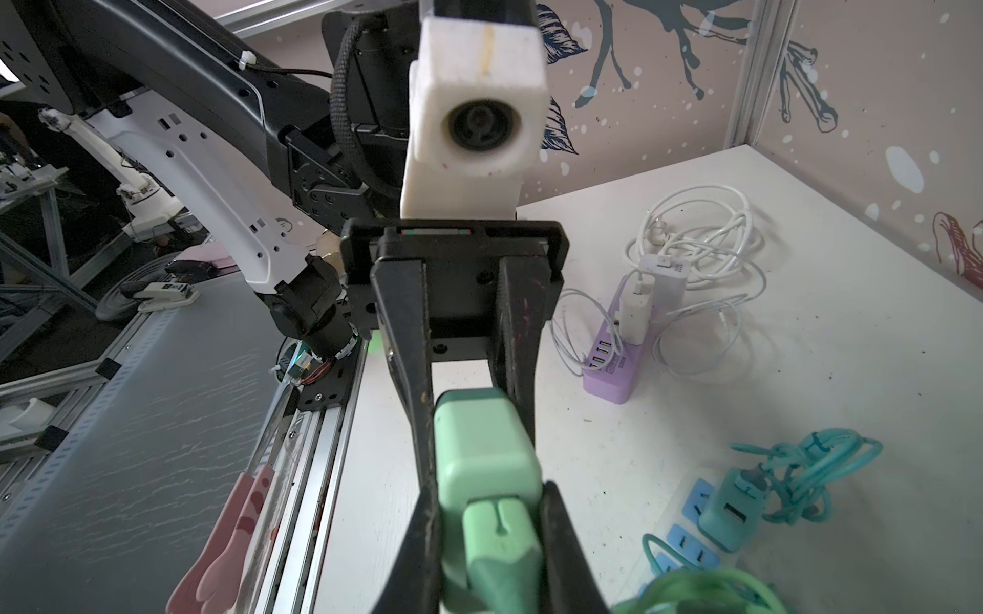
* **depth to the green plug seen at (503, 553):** 69 mm
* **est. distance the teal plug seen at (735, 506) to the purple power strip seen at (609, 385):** 143 mm
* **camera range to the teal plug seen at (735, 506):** 232 mm
